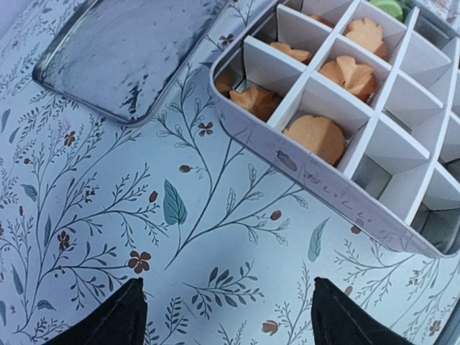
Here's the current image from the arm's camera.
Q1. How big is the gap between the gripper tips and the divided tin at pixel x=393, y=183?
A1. 132 mm.

